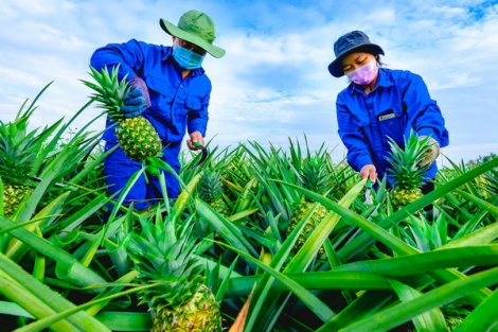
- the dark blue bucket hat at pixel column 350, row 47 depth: 2.45 m
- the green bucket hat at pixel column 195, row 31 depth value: 2.51 m
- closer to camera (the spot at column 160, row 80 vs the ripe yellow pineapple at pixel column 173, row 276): the ripe yellow pineapple at pixel column 173, row 276
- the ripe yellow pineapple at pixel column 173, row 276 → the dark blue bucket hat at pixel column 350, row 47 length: 1.81 m
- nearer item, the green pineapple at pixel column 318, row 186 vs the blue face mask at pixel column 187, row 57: the green pineapple
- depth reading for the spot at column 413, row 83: 2.39 m
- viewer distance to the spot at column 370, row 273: 1.02 m
